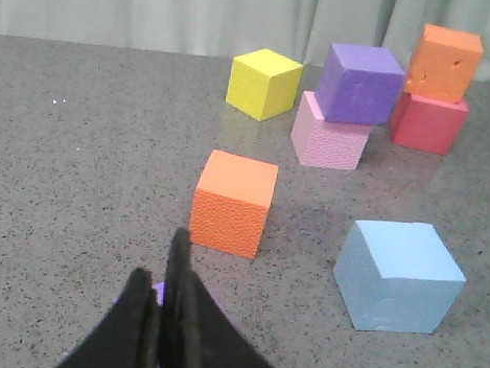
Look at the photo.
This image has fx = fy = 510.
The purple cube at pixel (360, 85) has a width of 3.1 in.
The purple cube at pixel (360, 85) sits 19.0 in from the camera.
